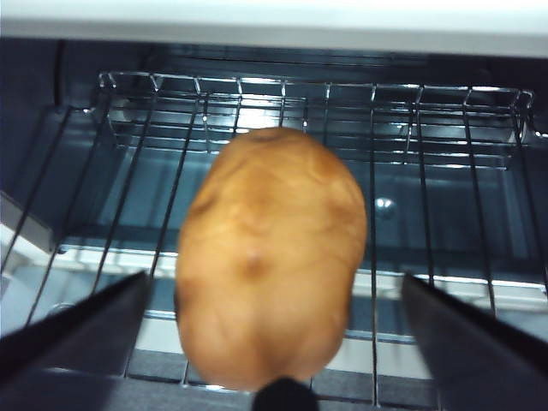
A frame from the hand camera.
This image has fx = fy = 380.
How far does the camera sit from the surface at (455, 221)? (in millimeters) ~234 millimeters
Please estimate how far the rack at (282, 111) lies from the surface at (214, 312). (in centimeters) ~19 centimeters
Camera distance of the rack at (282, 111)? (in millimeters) ~268 millimeters
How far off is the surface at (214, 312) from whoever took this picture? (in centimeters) ~11 centimeters
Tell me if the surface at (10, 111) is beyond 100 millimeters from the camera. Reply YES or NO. YES
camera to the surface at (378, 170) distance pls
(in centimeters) ~25 centimeters
